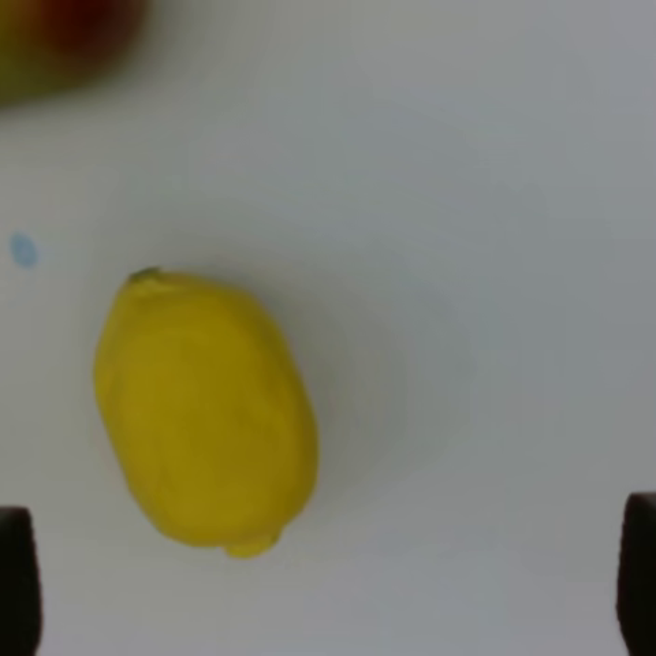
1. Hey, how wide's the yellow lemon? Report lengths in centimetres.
approximately 5.7 cm
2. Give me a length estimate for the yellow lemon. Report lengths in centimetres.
approximately 9.0 cm
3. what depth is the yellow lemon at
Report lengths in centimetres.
approximately 22.6 cm
